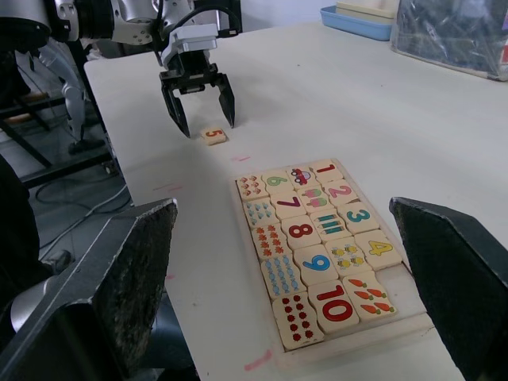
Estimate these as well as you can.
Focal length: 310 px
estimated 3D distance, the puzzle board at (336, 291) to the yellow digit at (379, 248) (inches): 2.3
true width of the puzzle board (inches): 5.0
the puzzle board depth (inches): 9.0
